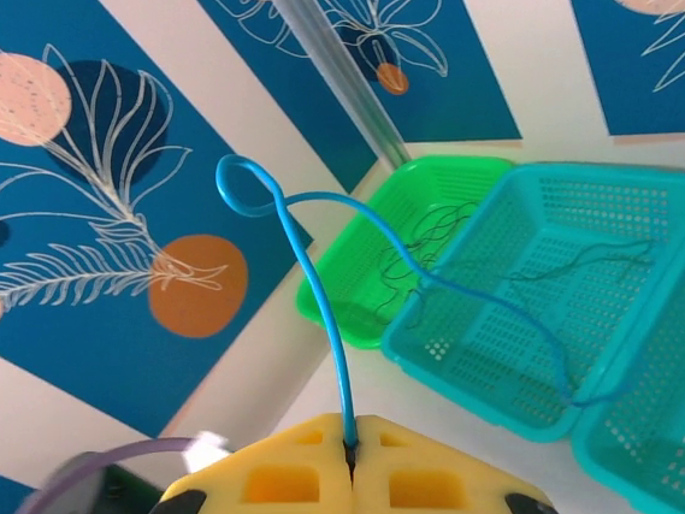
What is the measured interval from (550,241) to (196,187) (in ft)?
1.74

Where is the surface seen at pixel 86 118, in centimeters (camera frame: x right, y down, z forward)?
(-32.4, -17.5, 60.2)

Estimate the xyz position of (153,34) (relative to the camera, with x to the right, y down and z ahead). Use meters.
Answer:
(-0.252, -0.296, 0.636)

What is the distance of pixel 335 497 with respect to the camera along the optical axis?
6.2 centimetres

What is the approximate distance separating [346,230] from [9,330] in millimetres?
519

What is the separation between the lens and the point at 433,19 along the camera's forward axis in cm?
62.7

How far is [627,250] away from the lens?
0.61 m

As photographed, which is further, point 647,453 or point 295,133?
point 295,133

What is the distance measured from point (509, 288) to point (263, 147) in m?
0.44

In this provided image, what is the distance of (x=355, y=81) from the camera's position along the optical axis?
81.3cm

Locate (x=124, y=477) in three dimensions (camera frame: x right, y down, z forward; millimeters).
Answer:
(-123, 124, 263)

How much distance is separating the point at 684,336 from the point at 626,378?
0.310ft

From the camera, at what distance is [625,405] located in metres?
0.43

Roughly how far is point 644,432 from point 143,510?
0.44 meters

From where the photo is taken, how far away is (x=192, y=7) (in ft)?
2.17

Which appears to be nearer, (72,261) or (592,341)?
(592,341)

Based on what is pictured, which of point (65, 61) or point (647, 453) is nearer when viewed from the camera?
point (647, 453)

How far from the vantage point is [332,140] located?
83.9cm

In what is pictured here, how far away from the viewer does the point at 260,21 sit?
72.2cm

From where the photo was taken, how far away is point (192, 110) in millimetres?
681

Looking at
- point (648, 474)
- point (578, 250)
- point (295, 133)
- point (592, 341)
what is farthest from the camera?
point (295, 133)

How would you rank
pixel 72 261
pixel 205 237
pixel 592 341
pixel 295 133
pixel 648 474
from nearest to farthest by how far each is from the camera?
pixel 648 474
pixel 592 341
pixel 72 261
pixel 205 237
pixel 295 133

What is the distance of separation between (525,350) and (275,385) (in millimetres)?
438
